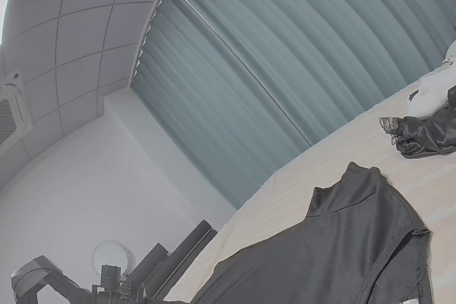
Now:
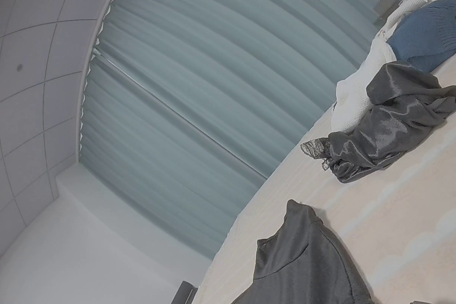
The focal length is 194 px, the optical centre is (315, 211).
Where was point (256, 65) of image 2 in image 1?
[330, 36]
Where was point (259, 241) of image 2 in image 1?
[316, 189]
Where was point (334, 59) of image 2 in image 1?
[406, 48]
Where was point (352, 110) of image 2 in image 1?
[430, 103]
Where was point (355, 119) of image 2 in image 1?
[431, 111]
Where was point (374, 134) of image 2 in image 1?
[445, 126]
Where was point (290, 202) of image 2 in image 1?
[352, 164]
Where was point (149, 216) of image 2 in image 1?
[187, 152]
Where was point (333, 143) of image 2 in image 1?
[409, 124]
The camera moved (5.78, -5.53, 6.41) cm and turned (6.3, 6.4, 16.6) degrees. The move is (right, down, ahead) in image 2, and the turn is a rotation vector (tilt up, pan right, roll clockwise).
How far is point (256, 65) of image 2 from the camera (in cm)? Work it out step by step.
Match in image 1: (330, 36)
Lens distortion: too large to triangulate
Estimated depth ≈ 117.2 cm
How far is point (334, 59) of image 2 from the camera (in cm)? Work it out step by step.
Match in image 1: (406, 48)
Lens distortion: too large to triangulate
Estimated depth ≈ 115.6 cm
